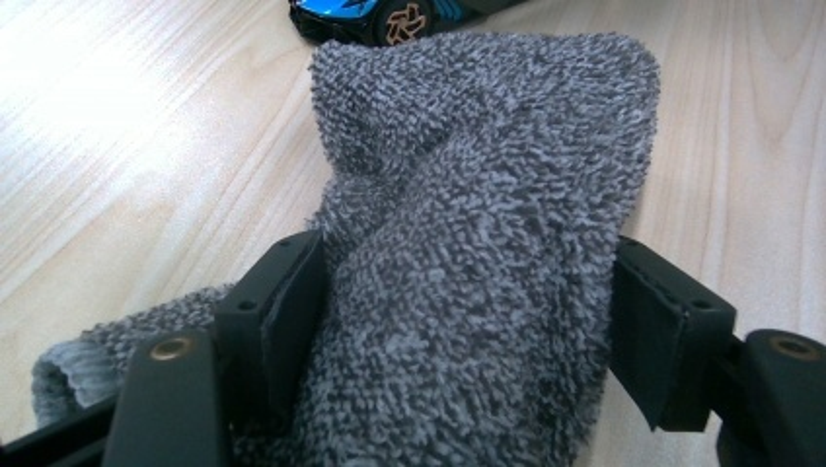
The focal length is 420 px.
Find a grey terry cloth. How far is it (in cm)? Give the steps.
Pixel: (486, 127)
Edge pixels: (310, 224), (608, 284)
Size in pixels = √((608 - 310)² + (284 - 224)²) = 304 px
Physical size ≈ 6.4 cm
Depth = focal length × physical size / size in pixels = 420 × 6.4 / 304 = 8.8 cm
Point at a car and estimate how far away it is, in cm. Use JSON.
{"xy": [365, 22], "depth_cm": 14.6}
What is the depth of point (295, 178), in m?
0.140
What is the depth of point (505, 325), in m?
0.068
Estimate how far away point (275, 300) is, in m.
0.069
